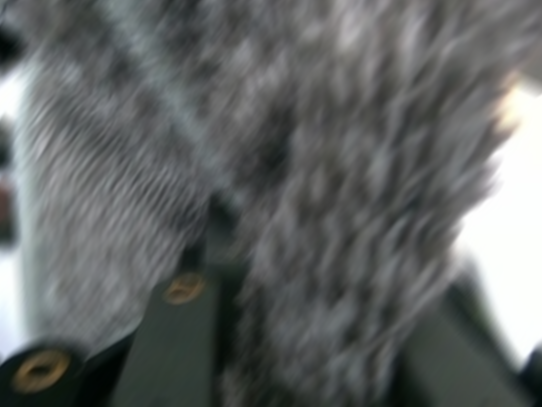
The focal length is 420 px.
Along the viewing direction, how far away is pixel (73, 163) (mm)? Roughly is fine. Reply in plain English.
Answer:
Roughly 133 millimeters.
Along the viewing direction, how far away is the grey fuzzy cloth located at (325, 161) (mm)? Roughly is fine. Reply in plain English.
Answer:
63 millimeters from the camera.
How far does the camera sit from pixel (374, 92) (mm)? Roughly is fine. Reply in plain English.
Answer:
59 millimeters, roughly.
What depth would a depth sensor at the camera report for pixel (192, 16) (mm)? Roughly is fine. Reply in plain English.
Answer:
79 millimeters.
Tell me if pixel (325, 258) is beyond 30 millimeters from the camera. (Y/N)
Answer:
Y
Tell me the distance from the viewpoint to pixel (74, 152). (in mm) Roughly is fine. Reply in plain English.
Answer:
Maybe 133 millimeters.
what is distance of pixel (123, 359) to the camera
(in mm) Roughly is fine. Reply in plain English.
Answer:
69 millimeters.
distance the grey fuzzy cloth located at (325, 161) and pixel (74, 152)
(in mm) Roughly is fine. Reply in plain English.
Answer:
Straight line: 102 millimeters.
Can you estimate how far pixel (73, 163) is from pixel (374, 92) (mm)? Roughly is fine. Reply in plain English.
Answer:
About 110 millimeters, straight-line.
